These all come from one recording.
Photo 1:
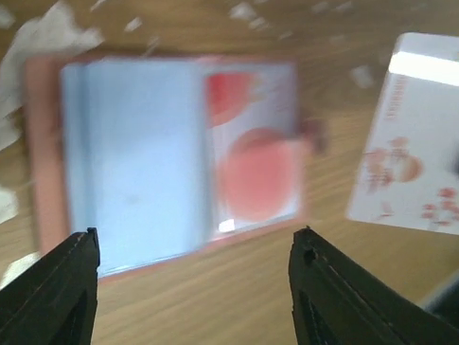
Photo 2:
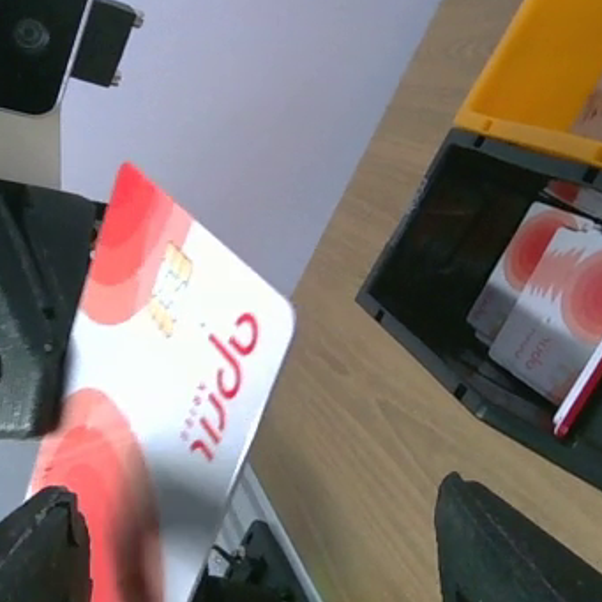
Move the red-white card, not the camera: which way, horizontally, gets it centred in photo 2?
right
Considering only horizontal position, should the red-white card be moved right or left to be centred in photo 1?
left
